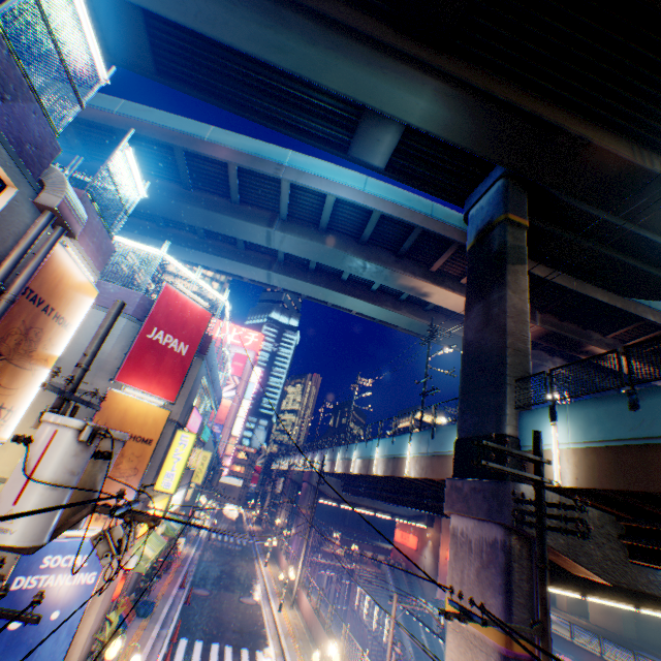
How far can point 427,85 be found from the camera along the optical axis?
14.6 meters

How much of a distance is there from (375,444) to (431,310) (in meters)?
13.6

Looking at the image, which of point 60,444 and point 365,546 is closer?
point 60,444

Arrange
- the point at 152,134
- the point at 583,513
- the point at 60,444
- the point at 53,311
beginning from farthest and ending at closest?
the point at 152,134
the point at 583,513
the point at 53,311
the point at 60,444

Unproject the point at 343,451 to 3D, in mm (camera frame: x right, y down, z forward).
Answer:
(1252, 11773, 32062)

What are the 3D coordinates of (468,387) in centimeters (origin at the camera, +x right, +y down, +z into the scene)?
(625, 260, 1499)

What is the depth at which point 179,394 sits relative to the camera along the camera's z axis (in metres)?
14.0

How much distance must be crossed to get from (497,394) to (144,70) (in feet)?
80.4

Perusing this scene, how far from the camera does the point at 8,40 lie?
5.43m

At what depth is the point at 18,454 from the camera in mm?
10227

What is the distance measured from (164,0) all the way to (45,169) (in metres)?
12.9

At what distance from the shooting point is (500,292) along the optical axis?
15.0 meters

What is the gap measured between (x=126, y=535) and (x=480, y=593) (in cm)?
1125

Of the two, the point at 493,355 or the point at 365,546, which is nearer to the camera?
the point at 493,355

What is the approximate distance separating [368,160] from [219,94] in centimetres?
930

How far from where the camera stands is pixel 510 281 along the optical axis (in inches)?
597

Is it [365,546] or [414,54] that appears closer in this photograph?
[414,54]

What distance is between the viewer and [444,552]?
39562 mm

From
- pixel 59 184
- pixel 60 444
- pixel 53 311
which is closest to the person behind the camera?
pixel 60 444

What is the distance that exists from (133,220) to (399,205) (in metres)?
22.5

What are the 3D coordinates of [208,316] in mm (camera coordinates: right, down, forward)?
(-5685, -648, 15352)

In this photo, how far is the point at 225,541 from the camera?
37812 mm

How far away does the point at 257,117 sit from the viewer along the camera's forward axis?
19391mm
